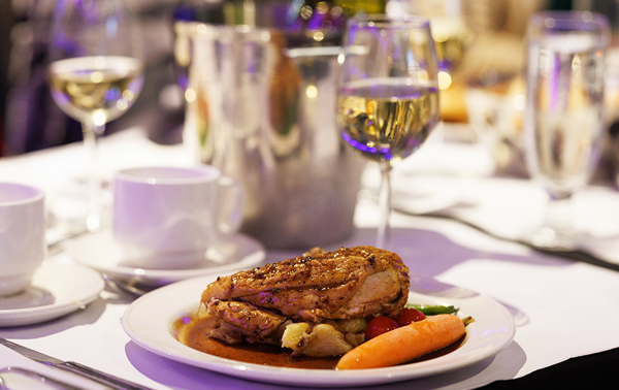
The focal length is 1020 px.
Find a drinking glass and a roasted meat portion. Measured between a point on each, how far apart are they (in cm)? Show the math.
Drinking glass: at (563, 112), depth ≈ 92.3 cm
Roasted meat portion: at (307, 292), depth ≈ 65.4 cm
Difference across the image ≈ 26.7 cm
Depth difference = 92.3 - 65.4 = 26.9 cm
Straight-line distance = √(difference across the image² + depth difference²) = √(26.7² + 26.9²) = 37.9 cm
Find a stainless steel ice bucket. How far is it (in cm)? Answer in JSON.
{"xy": [275, 133], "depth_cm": 87.0}
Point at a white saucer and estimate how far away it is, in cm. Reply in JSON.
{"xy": [210, 264], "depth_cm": 82.3}
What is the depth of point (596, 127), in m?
0.925
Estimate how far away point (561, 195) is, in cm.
96.1
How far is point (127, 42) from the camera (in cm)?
106.7
